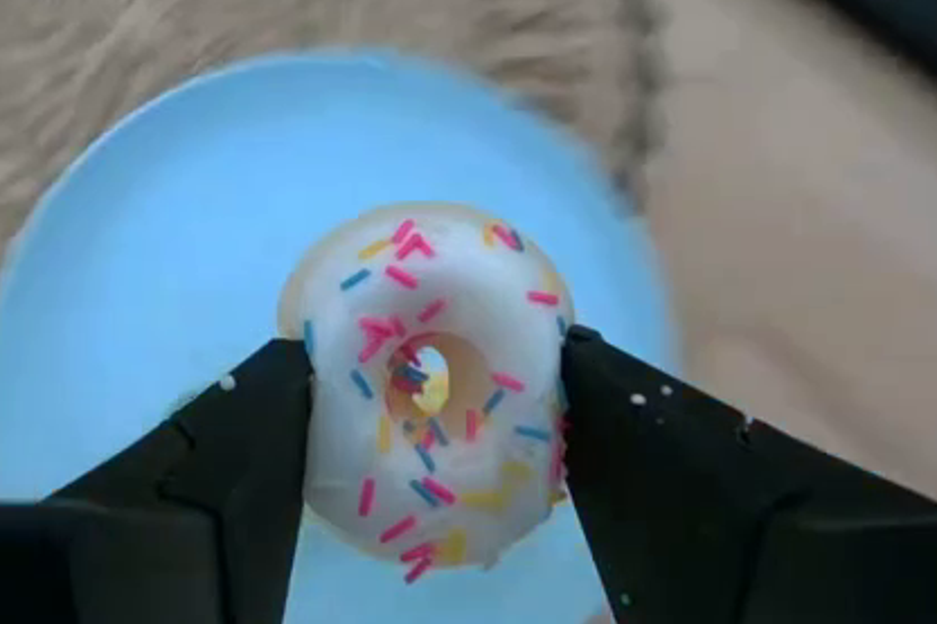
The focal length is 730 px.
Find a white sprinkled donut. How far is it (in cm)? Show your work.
Location: (424, 413)
Opposite edges: (411, 203), (458, 565)
Size in the image = √((458 − 411)² + (565 − 203)²) = 365 px
Actual size ≈ 4.8 cm
Distance from the camera = focal length × actual size / size in the image = 730 × 4.8 / 365 = 9.6 cm
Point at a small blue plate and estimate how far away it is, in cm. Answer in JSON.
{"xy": [136, 251], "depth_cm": 22.0}
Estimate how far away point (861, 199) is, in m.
0.236
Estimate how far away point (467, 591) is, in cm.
17.2
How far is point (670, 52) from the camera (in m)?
0.262
